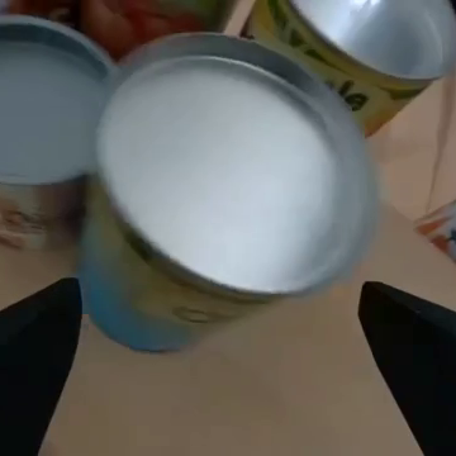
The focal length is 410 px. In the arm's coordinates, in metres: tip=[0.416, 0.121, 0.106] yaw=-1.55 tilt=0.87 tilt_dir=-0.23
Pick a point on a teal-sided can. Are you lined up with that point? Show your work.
Teal-sided can: pixel (233, 200)
Going straight down, the gripper lands at: (230, 303)
Gap right in the image ≈ -0.012 m
Gap up in the image ≈ 0.010 m
Image right, in the arm's axes = (cos(yaw), sin(yaw)) = (cos(-1.55), sin(-1.55)) = (0.021, -1.000)
Image up, in the arm's axes = (-sin(yaw), cos(yaw)) = (1.000, 0.021)
Move = gap right * image right + gap up * image up = -0.012 * (0.021, -1.000) + 0.010 * (1.000, 0.021) = (0.010, 0.012) m
Target = tip + move = (0.416, 0.121) + (0.010, 0.012) = (0.426, 0.133) m
Length of the move = sqrt(0.010^2 + 0.012^2) = 0.016 m
Lined up (within 0.02 m)? 0.016 < 0.02, so yes
